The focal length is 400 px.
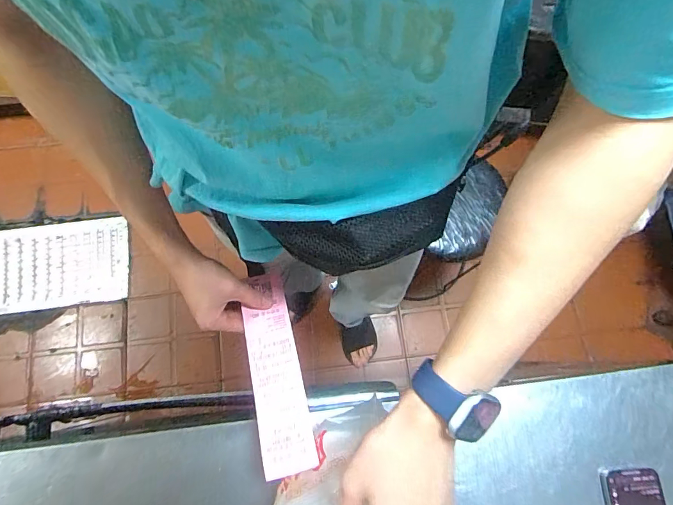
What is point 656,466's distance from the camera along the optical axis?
505 mm

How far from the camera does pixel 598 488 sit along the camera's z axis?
1.608 feet

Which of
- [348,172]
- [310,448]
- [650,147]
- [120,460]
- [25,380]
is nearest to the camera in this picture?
[650,147]

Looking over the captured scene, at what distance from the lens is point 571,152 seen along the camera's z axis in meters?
0.243

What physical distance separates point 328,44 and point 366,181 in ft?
0.419

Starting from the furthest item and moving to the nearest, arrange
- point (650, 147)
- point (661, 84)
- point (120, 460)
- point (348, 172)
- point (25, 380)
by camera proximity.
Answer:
point (25, 380) > point (120, 460) > point (348, 172) > point (650, 147) > point (661, 84)

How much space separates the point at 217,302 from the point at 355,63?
1.073 feet

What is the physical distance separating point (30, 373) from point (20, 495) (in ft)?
3.020

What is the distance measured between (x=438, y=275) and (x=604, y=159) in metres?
1.144

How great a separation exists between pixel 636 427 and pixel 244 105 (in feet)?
2.002

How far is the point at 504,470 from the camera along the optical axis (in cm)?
49.4

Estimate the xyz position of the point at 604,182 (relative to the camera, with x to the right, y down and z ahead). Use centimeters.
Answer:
(15.6, -4.1, 23.1)

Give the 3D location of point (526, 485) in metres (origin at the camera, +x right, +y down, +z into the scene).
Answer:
(0.235, 0.288, 0.490)

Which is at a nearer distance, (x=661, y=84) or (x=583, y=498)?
(x=661, y=84)

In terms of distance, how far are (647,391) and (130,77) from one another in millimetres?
673

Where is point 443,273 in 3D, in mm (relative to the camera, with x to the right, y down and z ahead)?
(363, 73, 1345)

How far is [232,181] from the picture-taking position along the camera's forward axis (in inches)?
12.58

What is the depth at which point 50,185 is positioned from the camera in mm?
1381

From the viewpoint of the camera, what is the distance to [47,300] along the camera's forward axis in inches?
51.04

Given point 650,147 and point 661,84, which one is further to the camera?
point 650,147

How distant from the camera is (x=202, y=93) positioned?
0.233 meters

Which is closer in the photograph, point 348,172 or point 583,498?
point 348,172

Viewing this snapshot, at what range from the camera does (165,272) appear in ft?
4.313
